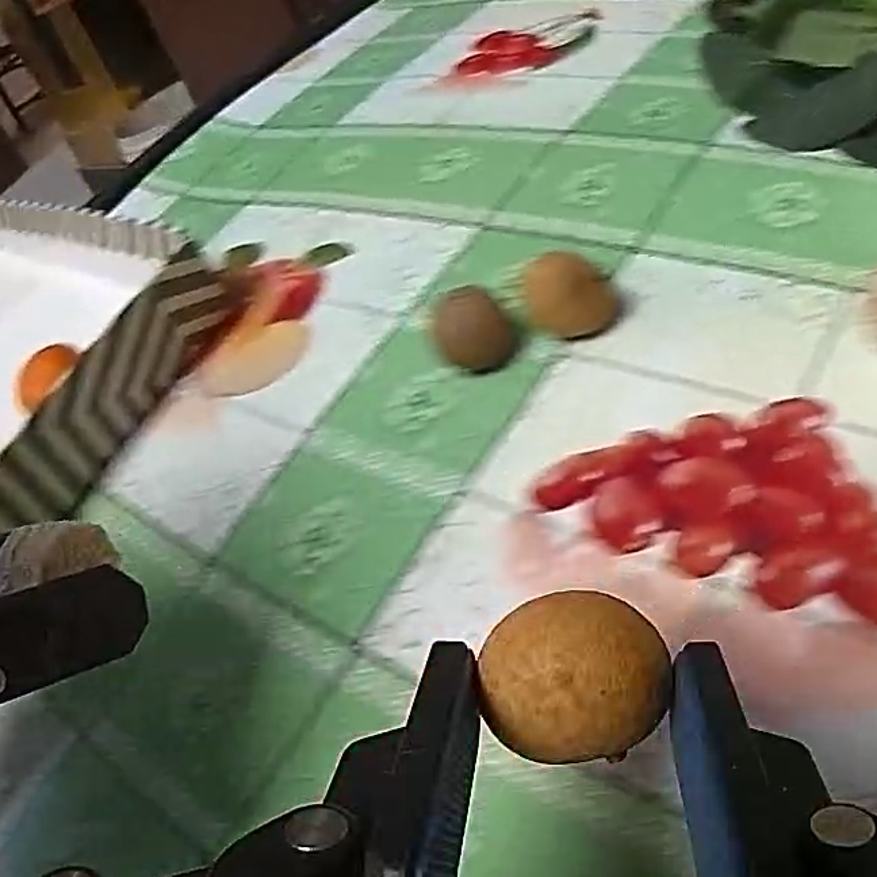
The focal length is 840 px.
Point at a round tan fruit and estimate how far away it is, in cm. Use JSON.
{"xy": [574, 676], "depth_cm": 10.9}
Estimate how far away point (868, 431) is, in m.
0.185
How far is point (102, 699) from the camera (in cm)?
19.1
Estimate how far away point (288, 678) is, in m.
0.184
